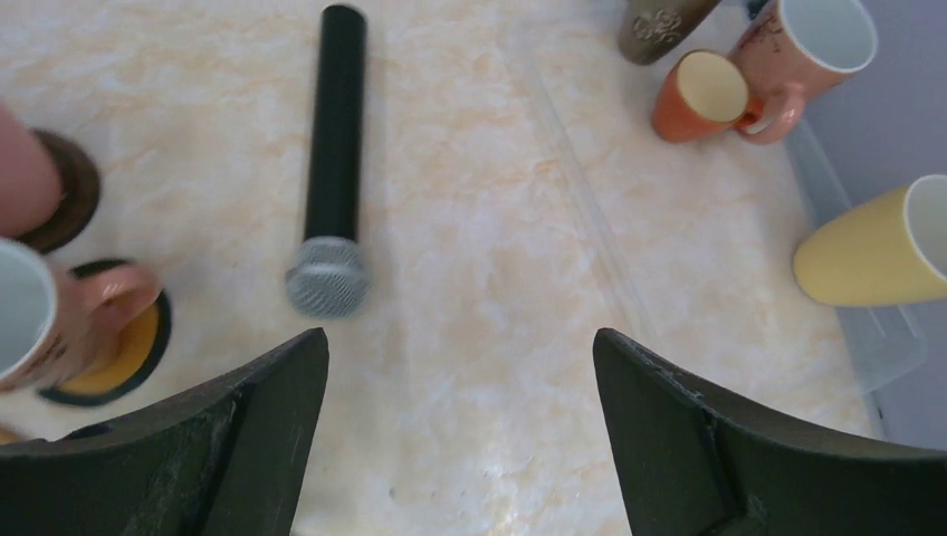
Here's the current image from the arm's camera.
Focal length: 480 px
* **end effector to the black cylinder axial:** 0.185 m
* **end effector to the yellow cup at x=869, y=262 axial:** 0.137 m
* **end effector to the small orange-handled cup at x=705, y=105 axial:** 0.260 m
* **required lateral move for the small orange-handled cup at x=705, y=105:** right
* **L/R of the black cylinder w.r.t. gripper:** left
